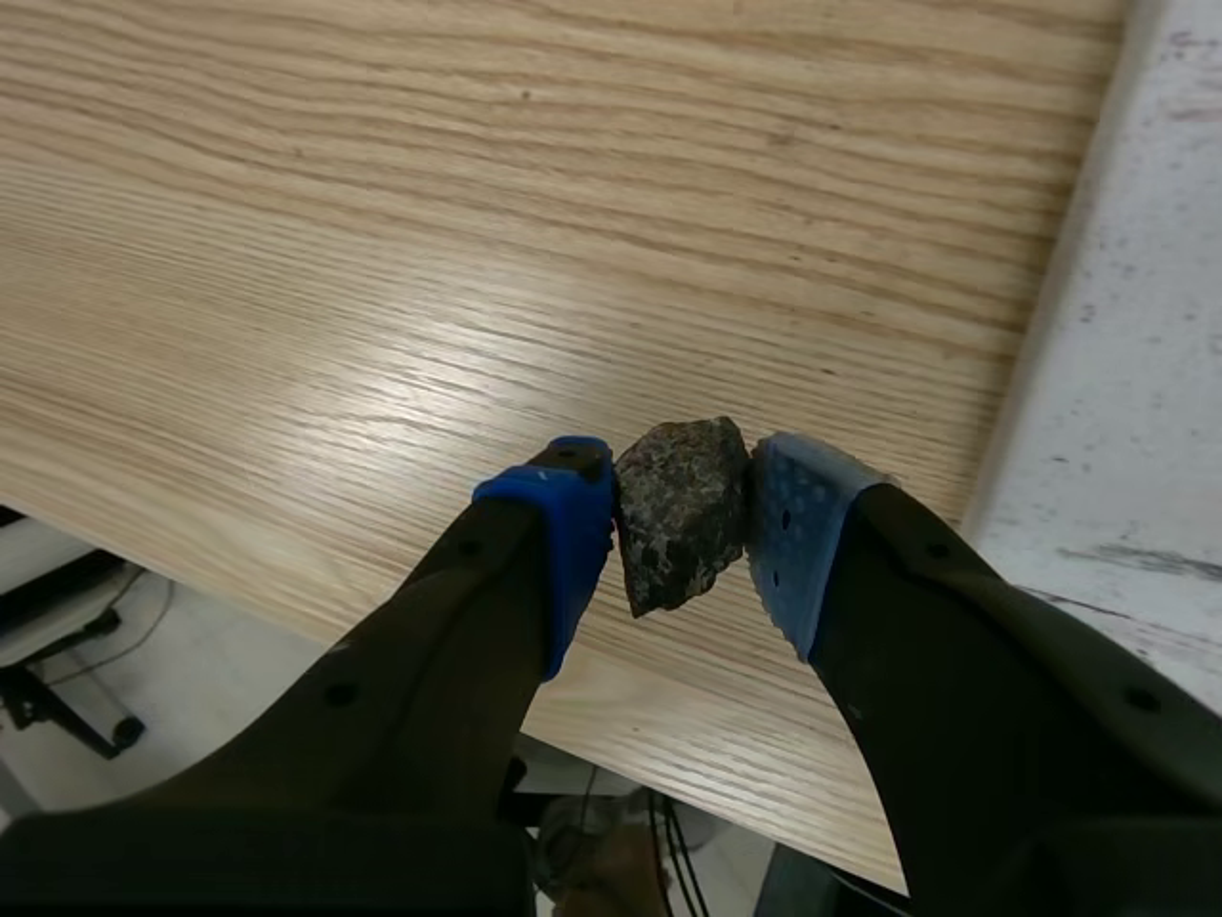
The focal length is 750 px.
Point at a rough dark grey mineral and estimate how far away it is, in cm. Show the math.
Pixel: (680, 476)
Edges: (675, 422), (695, 595)
Size in the image = √((695 − 675)² + (595 − 422)²) = 174 px
Actual size ≈ 3.1 cm
Distance from the camera = focal length × actual size / size in the image = 750 × 3.1 / 174 = 13.4 cm
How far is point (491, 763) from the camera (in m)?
0.103
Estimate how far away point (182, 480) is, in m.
0.209
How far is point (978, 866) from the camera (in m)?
0.086
